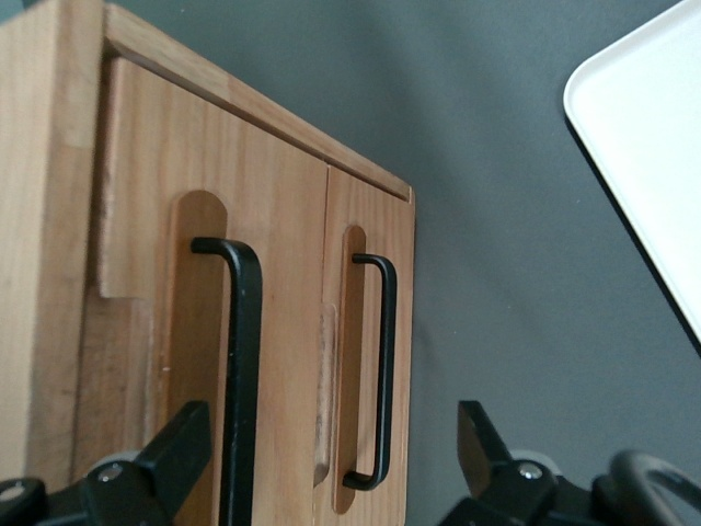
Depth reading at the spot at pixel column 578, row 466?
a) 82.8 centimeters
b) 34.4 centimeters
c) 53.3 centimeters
b) 34.4 centimeters
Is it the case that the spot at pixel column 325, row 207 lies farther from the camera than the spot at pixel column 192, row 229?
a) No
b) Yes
b) Yes
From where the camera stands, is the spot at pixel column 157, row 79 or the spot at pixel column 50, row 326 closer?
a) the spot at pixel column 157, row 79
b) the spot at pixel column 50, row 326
b) the spot at pixel column 50, row 326
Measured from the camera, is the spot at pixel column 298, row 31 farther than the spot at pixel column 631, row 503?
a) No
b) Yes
b) Yes
